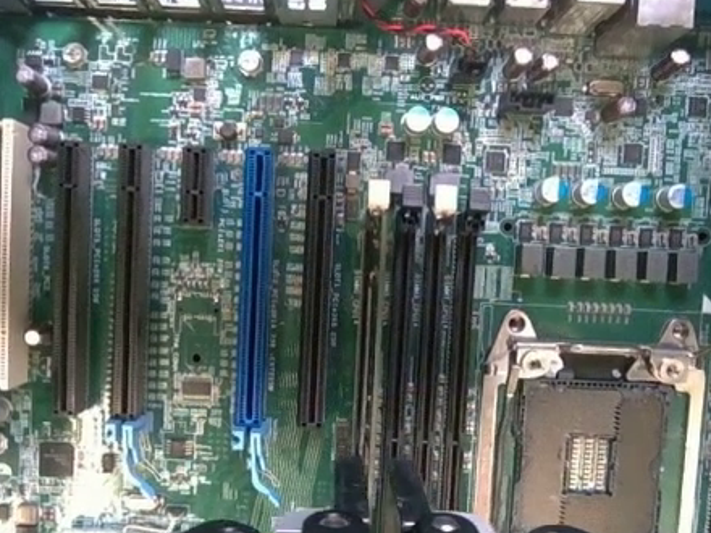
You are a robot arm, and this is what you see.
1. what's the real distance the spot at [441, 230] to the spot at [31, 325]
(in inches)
5.4
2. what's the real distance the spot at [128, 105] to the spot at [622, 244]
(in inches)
6.7
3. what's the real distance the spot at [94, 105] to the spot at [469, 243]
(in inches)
5.2
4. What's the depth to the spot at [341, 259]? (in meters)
0.212
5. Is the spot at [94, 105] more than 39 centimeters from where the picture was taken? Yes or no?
no
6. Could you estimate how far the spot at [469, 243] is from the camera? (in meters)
0.210
